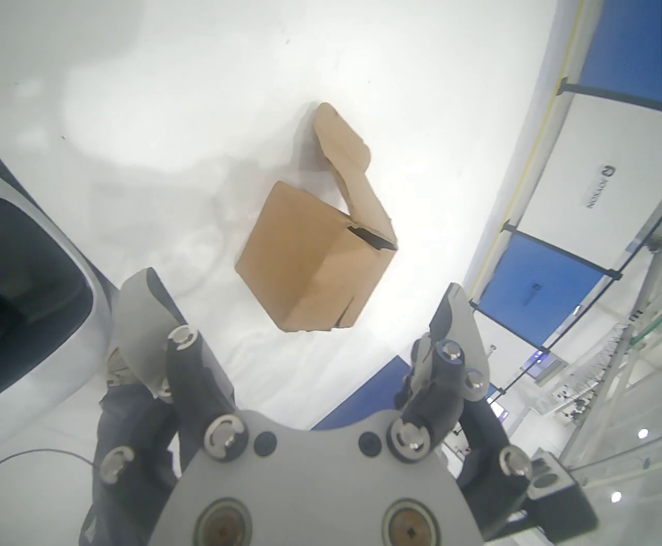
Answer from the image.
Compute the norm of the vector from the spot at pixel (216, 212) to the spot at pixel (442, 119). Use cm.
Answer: 26.8 cm
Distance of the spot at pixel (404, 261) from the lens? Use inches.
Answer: 15.8 in
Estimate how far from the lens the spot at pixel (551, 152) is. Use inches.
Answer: 85.0 in
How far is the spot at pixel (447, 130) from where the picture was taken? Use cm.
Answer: 28.9 cm
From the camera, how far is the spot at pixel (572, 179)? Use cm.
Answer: 209.9 cm
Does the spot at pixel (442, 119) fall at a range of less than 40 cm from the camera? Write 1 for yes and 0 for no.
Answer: 1
